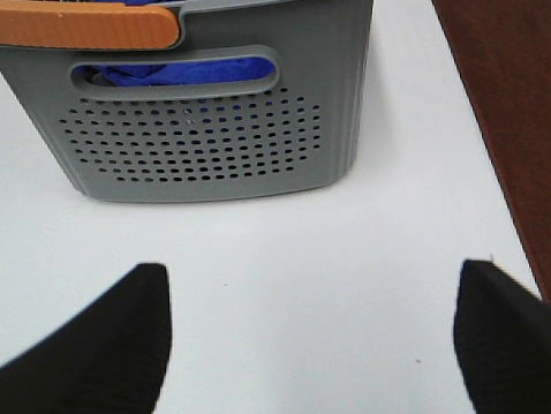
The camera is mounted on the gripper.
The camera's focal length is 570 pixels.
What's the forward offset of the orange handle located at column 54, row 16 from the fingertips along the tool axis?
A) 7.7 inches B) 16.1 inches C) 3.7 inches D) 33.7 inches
A
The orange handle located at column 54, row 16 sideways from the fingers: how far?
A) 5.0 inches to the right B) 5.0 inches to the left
B
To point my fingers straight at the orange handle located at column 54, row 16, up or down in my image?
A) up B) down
A
